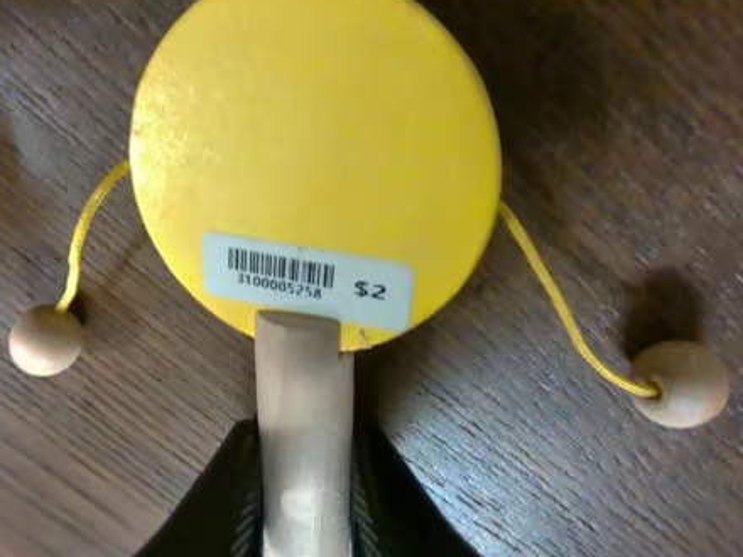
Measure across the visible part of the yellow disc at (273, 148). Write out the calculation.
Physical span ≈ 4.8 cm
Edge pixels: (133, 126), (498, 184)
Span in the image = √((498 - 133)² + (184 - 126)²) = 370 px
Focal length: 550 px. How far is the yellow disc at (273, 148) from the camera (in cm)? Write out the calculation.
Depth = focal length × physical span / span in the image = 550 × 4.8 / 370 = 7.1 cm
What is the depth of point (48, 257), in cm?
9.7
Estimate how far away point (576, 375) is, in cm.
8.8
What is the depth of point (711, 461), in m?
0.089
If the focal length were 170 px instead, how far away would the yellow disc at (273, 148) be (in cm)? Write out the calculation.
Depth = focal length × physical span / span in the image = 170 × 4.8 / 370 = 2.2 cm
